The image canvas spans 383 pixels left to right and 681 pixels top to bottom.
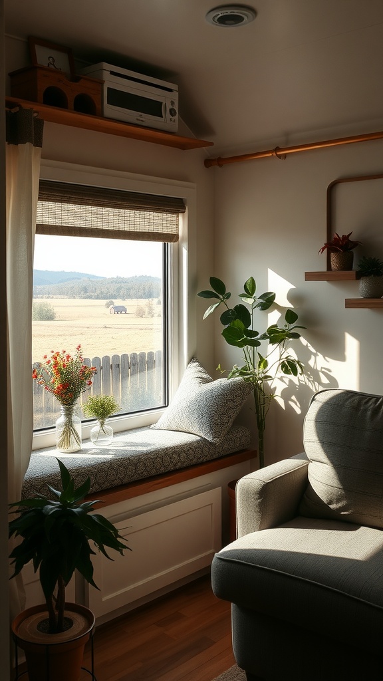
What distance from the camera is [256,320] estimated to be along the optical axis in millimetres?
3604

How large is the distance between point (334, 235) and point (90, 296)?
4.25 ft

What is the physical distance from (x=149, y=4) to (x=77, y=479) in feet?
6.51

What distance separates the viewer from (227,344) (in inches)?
148

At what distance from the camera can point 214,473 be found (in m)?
3.29

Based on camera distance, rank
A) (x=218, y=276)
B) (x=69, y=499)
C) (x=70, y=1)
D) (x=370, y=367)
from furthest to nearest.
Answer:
(x=218, y=276), (x=370, y=367), (x=70, y=1), (x=69, y=499)

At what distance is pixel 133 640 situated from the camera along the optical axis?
2.67 meters

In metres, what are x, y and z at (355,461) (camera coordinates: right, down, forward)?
(0.67, 0.50, 2.58)

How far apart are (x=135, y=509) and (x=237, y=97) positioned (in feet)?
7.04

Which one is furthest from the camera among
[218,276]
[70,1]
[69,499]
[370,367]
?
[218,276]

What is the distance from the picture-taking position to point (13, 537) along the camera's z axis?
2.28m

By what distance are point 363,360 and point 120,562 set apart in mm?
1517

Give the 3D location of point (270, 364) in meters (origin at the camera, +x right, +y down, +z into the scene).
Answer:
(0.45, 0.13, 3.55)

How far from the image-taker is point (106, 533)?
82.0 inches

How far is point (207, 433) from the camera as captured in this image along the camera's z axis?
3227mm

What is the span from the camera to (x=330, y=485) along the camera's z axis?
261 cm

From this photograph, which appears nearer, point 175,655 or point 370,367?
point 175,655

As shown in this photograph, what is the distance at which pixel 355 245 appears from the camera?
305 centimetres

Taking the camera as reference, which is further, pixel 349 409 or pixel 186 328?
pixel 186 328

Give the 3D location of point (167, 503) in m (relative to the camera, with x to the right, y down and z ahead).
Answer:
(-0.11, 0.79, 3.03)

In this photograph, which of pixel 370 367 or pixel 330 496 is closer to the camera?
pixel 330 496

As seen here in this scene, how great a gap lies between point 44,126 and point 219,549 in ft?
7.43

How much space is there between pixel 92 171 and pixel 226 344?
4.32 feet
